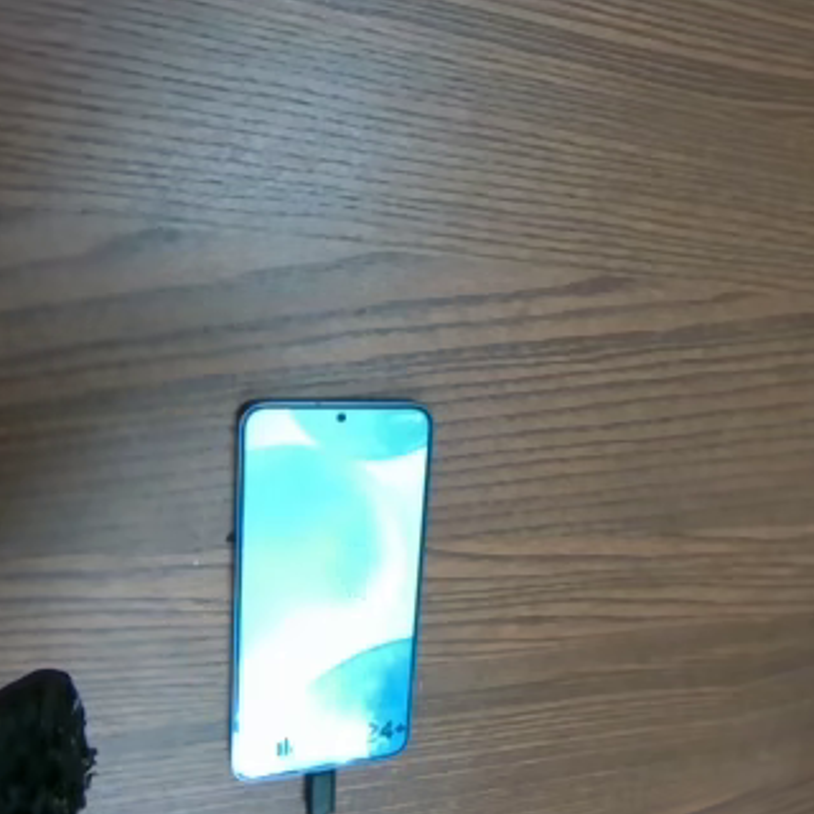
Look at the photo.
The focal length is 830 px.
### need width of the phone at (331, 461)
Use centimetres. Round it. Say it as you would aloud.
Seven centimetres

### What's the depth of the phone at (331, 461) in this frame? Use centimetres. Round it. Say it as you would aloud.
Thirty-two centimetres

